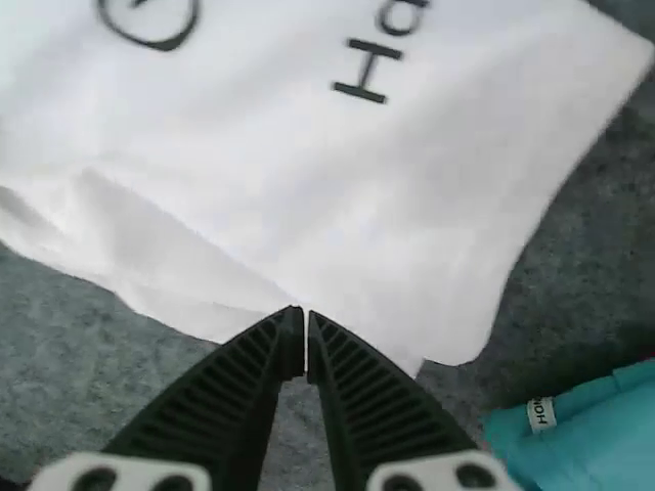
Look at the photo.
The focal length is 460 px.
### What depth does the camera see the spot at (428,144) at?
157 mm

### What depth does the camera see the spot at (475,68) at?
144 mm

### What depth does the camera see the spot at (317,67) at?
147 mm

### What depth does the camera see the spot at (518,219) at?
167 mm

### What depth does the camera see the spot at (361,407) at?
93 mm

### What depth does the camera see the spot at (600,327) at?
189 mm

